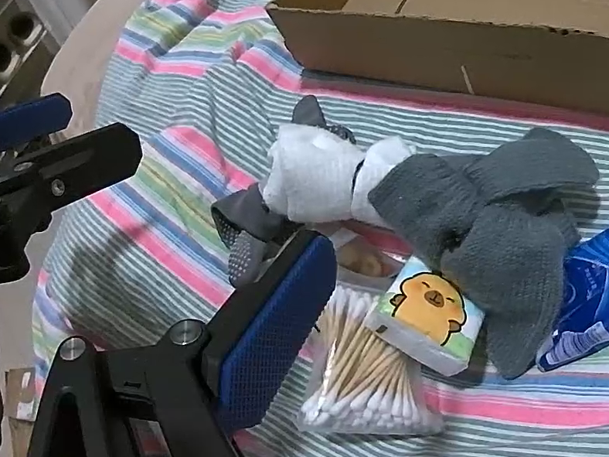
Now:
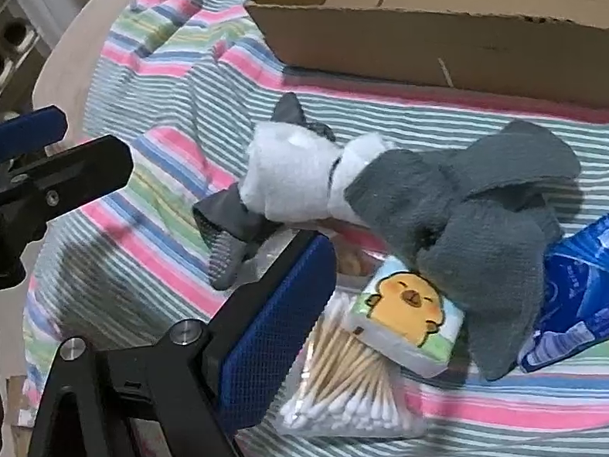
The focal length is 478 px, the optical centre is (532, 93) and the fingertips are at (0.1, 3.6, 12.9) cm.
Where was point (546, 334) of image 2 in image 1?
[565, 334]
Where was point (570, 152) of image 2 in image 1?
[589, 159]
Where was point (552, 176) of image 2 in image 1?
[572, 182]
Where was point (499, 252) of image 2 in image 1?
[522, 254]
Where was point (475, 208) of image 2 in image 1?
[499, 212]
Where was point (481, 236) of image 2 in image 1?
[504, 238]
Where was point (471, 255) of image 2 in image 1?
[494, 257]
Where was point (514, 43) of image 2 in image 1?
[535, 53]
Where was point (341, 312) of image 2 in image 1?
[365, 310]
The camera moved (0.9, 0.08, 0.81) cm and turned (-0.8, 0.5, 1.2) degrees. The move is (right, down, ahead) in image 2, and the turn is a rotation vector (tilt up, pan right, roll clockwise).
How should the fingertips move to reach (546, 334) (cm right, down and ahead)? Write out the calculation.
In image 1: (565, 334)
Lens distortion: too large to triangulate
Depth by eye ≈ 18.5 cm
Right of the camera ≈ 0.6 cm
Down from the camera ≈ 10.3 cm
Offset = (right, down, depth) − fingertips = (0.6, 10.3, 18.5) − (0.1, 3.6, 12.9) = (0.5, 6.7, 5.6) cm
If I closed now, would that point be between the fingertips? no
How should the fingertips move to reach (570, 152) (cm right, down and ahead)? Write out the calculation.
In image 1: (589, 159)
Lens distortion: small
With the camera's turn undone = (589, 159) rotated by (0.8, -0.5, -1.2) degrees = (586, 151)
Shift in x = 586 − 570 = 16 px
Pixels from centre = 586 − 532 = 54 px
Depth = (focal length × move right − pixels from centre × move ahead) / shift = (478 × 0.9 − 54 × 0.81) / 16 = (430.2 − 43.74) / 16 = 386.46 / 16 = 24.2 cm
Right of the camera = (x − centre x) × depth / focal length = (570 − 532) × 24.2 / 478 = 1.9 cm
Down from the camera = (y − centre y) × depth / focal length = (152 − 93) × 24.2 / 478 = 3.0 cm
Offset = (right, down, depth) − fingertips = (1.9, 3.0, 24.2) − (0.1, 3.6, 12.9) = (1.8, -0.6, 11.3) cm
If I closed now, would that point be between the fingertips? no
